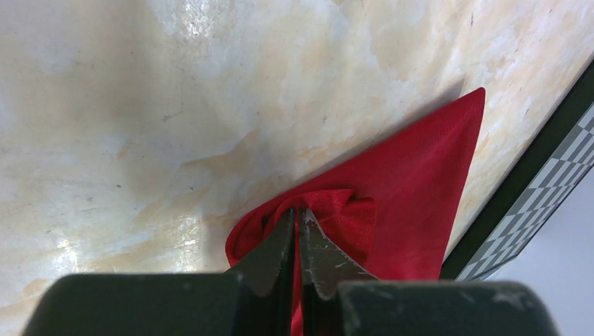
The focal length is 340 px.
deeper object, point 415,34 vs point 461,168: Point 461,168.
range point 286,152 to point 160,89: 5.5 centimetres.
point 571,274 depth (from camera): 63.9 centimetres.
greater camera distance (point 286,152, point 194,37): Point 286,152.
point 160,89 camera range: 9.0 centimetres.
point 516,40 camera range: 19.4 centimetres.
